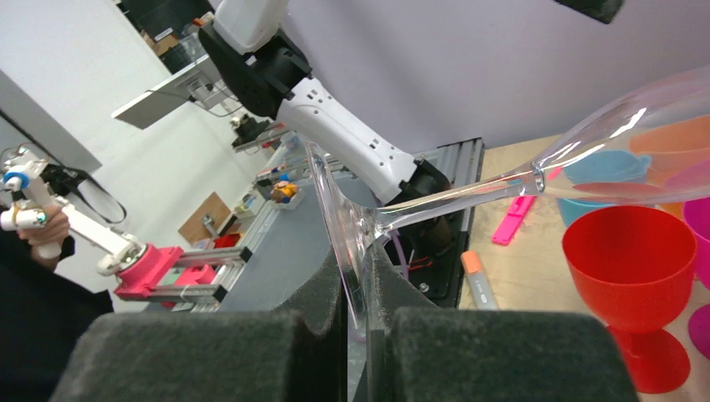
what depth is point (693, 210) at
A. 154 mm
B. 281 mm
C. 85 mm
B. 281 mm
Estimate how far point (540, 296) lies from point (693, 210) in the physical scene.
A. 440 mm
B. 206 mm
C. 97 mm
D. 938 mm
B. 206 mm
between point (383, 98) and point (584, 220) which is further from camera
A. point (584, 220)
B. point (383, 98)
B. point (383, 98)
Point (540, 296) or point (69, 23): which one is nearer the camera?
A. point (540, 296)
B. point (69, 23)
A. point (540, 296)
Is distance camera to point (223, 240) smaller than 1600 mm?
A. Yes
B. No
B. No
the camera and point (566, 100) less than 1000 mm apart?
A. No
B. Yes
B. Yes
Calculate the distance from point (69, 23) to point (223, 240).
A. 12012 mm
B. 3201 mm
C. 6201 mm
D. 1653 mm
D. 1653 mm
